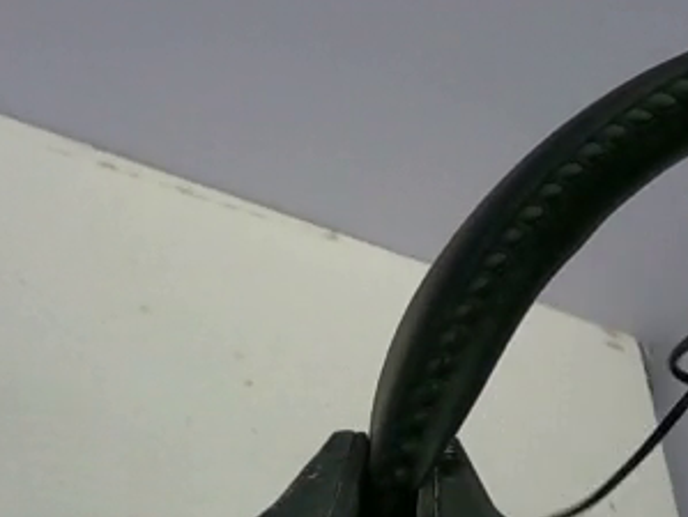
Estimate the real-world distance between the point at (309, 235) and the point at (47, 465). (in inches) It's about 14.1 inches.
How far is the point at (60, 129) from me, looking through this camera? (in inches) It's roughly 33.1 inches from the lens.
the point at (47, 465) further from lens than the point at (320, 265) No.
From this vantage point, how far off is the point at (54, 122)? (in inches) 33.0 inches, roughly.
